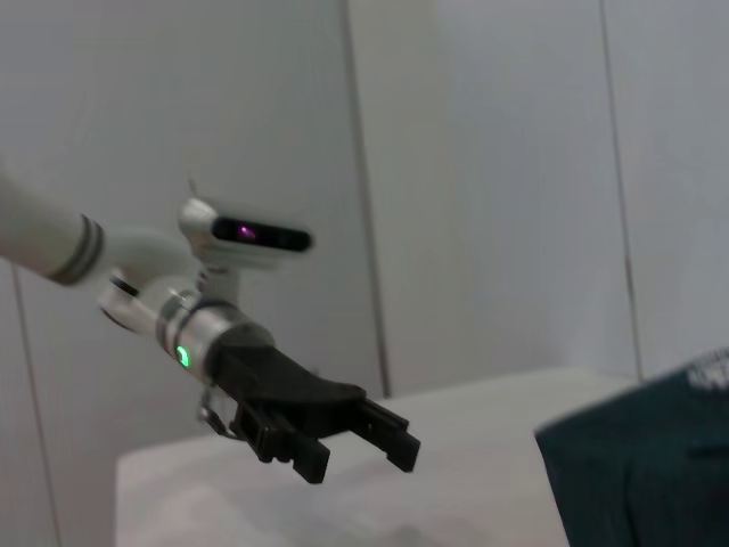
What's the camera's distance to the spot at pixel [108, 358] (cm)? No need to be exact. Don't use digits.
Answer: one hundred fifty-one centimetres
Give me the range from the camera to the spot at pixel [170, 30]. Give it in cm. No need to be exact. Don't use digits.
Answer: one hundred forty-nine centimetres
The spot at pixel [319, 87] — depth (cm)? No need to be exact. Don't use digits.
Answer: one hundred fifty-five centimetres
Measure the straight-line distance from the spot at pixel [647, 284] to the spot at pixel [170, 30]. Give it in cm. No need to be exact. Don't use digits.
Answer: one hundred sixteen centimetres
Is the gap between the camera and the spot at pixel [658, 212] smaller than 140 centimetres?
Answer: yes
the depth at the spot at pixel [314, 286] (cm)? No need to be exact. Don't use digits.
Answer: one hundred fifty-seven centimetres
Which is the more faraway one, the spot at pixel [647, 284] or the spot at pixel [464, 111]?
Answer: the spot at pixel [464, 111]
